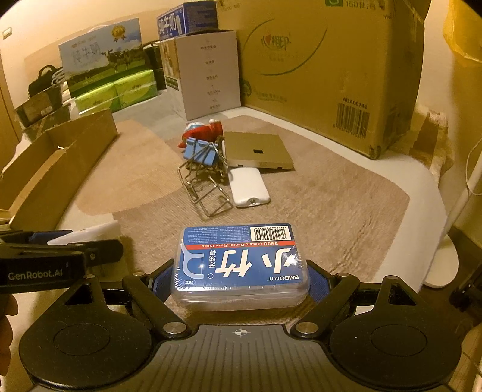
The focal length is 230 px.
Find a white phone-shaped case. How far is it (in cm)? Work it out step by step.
Position in the image: (248, 188)
Endpoints: (231, 189), (263, 182)
Apparent size = √((263 − 231)² + (189 − 182)²) = 33 px
Physical size ≈ 3.8 cm
Distance from the camera = focal length × physical size ÷ apparent size = 230 × 3.8 ÷ 33 = 26.5 cm
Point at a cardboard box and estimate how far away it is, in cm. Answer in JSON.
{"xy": [199, 64], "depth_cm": 37.3}
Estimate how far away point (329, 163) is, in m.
0.295
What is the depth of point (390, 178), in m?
0.263
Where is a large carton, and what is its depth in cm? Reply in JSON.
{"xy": [337, 68], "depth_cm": 26.1}
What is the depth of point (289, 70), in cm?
33.1
